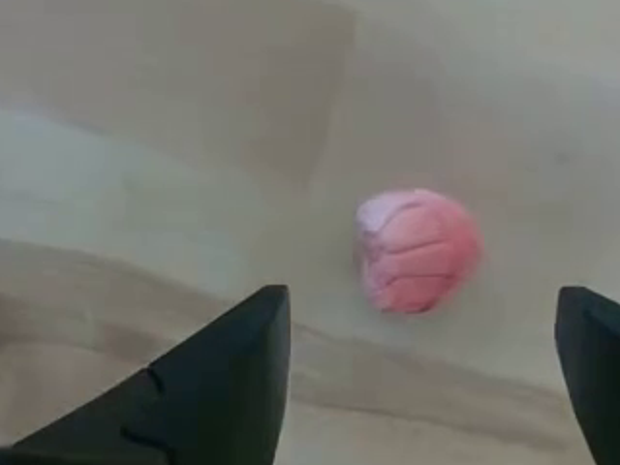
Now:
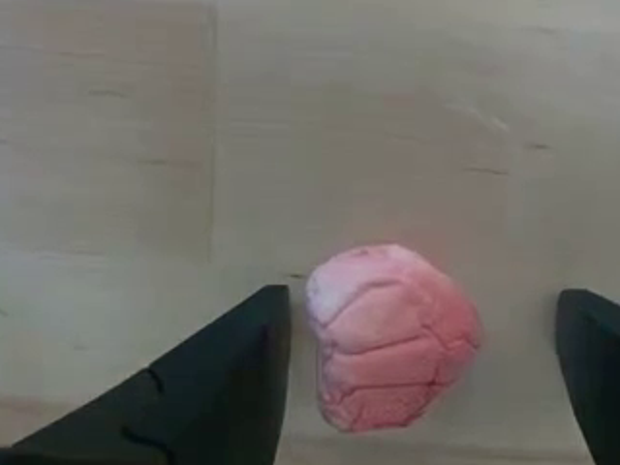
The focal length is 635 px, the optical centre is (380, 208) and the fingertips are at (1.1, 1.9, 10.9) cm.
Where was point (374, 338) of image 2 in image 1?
[410, 240]
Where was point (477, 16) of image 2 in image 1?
[534, 59]
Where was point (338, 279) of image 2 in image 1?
[385, 202]
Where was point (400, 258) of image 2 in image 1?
[431, 196]
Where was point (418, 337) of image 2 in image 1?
[440, 241]
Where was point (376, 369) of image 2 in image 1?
[411, 263]
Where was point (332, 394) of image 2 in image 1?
[379, 282]
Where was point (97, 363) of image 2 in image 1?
[204, 255]
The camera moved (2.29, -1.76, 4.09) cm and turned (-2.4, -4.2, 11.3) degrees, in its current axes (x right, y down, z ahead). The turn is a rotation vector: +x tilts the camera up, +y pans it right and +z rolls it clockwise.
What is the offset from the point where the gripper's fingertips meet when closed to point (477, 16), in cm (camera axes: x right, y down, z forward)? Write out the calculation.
In image 1: (534, 59)
Lens distortion: small
Corrected for the turn = (534, 59) rotated by (2.4, 4.2, -11.3) degrees = (550, -5)
Shift in x = 550 - 477 = 73 px
Pixels from centre = 550 - 380 = 170 px
Depth = (focal length · move right - pixels from centre · move ahead) / shift = (635 · 2.29 - 170 · 4.09) / 73 = (1454.15 - 695.3) / 73 = 758.85 / 73 = 10.4 cm
Right of the camera = (x - centre x) · depth / focal length = (477 - 380) · 10.4 / 635 = 1.6 cm
Down from the camera = (y - centre y) · depth / focal length = (16 - 208) · 10.4 / 635 = -3.1 cm
From the fingertips = (right, down, depth) - fingertips = (1.6, -3.1, 10.4) - (1.1, 1.9, 10.9) = (0.5, -5.0, -0.5) cm
Is that point where the fingertips would close? no
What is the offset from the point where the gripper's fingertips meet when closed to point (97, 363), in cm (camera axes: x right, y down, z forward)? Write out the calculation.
In image 1: (204, 255)
Lens distortion: small
Corrected for the turn = (204, 255) rotated by (2.4, 4.2, -11.3) degrees = (263, 256)
Shift in x = 263 - 97 = 166 px
Pixels from centre = 263 - 380 = -117 px
Depth = (focal length · move right - pixels from centre · move ahead) / shift = (635 · 2.29 - (-117) · 4.09) / 166 = (1454.15 - (-478.53)) / 166 = 1932.68 / 166 = 11.6 cm
Right of the camera = (x - centre x) · depth / focal length = (97 - 380) · 11.6 / 635 = -5.2 cm
Down from the camera = (y - centre y) · depth / focal length = (363 - 208) · 11.6 / 635 = 2.8 cm
From the fingertips = (right, down, depth) - fingertips = (-5.2, 2.8, 11.6) - (1.1, 1.9, 10.9) = (-6.3, 0.9, 0.7) cm
Is that point where the fingertips would close? no
